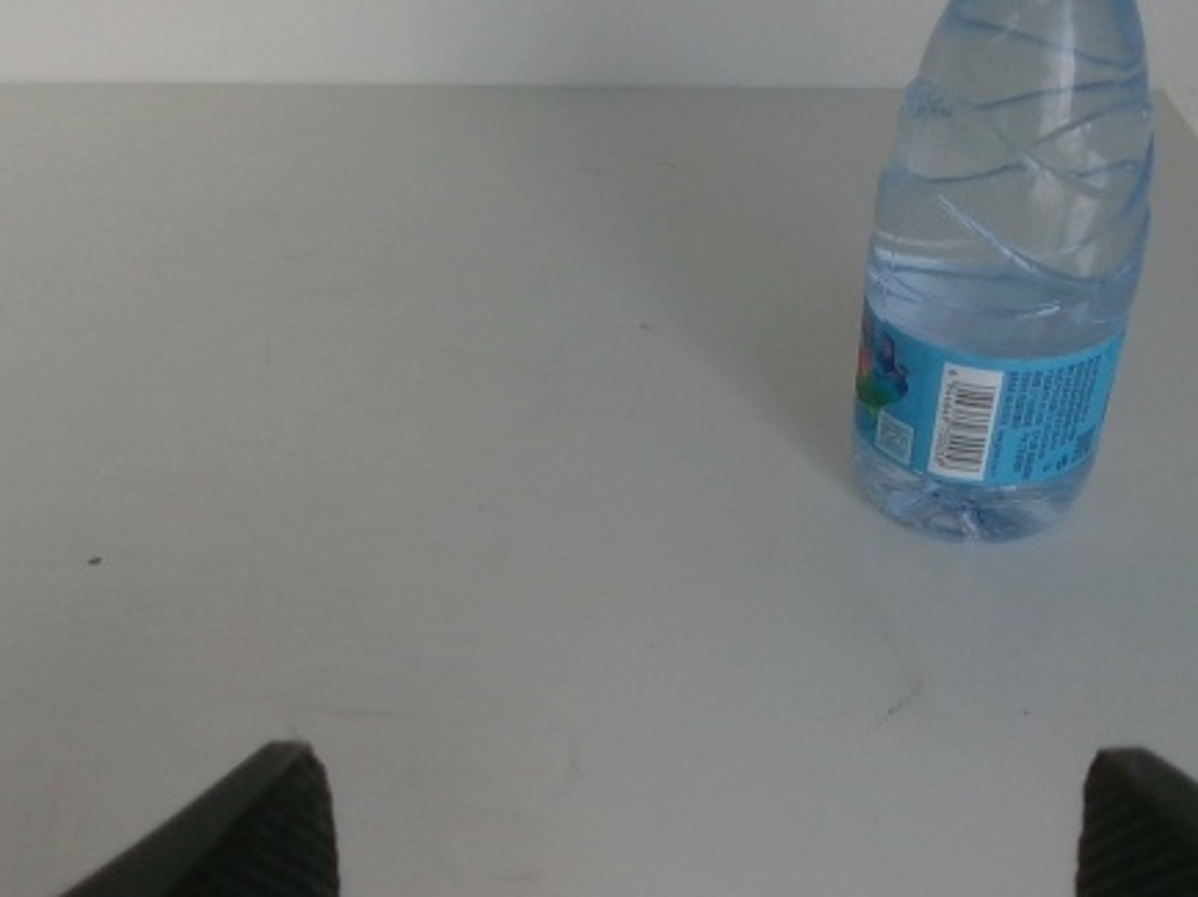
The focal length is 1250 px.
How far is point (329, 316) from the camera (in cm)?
43.7
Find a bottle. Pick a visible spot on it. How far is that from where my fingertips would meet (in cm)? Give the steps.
Where the fingertips would meet: at (717, 825), depth ≈ 11.9 cm
Bottle: at (1014, 216), depth ≈ 28.6 cm
Ahead = object depth − fingertip depth = 28.6 − 11.9 = 16.7 cm
Right of the fingertips ≈ 7.7 cm
Down from the fingertips ≈ -9.5 cm
Total distance = √(ahead² + right² + down²) = √(16.7² + 7.7² + (-9.5)²) = 20.7 cm
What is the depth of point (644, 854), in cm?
26.8
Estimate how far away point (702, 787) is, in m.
0.282
